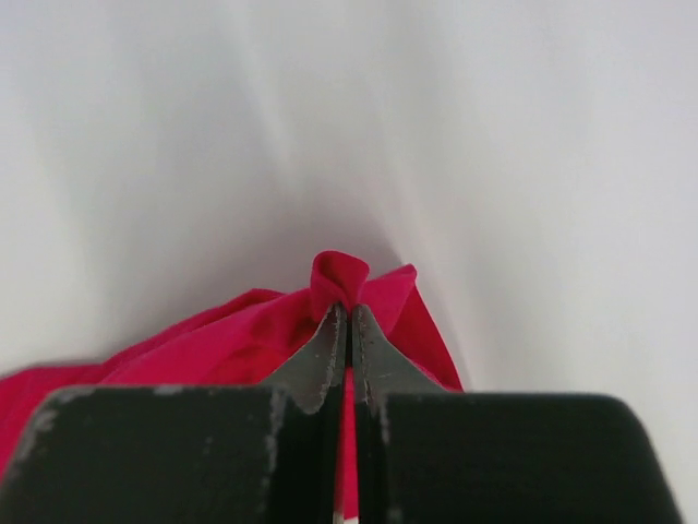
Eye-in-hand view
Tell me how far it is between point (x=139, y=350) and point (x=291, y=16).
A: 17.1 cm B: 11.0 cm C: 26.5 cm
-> C
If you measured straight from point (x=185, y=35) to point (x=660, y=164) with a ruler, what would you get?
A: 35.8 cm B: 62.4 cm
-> A
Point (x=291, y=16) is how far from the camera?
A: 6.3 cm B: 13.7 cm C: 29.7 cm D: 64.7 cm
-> C
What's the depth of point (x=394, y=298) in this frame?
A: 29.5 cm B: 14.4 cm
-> A
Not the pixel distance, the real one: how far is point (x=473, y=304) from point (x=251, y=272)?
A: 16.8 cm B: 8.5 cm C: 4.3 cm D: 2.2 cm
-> A
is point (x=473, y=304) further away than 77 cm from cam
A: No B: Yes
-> A
